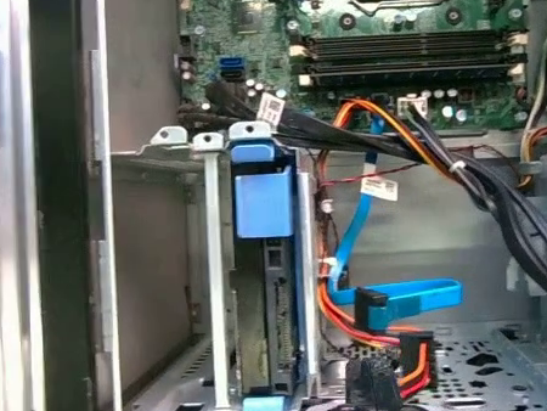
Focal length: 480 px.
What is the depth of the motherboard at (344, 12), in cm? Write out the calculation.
Actual size: about 24.3 cm
Edges: (179, 12), (524, 12)
Size in pixels = 524 - 179 = 345 px
Distance = focal length * actual size / size in pixels = 480 * 24.3 / 345 = 33.8 cm
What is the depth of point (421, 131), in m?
0.29
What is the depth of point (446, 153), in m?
0.28
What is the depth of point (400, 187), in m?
0.36
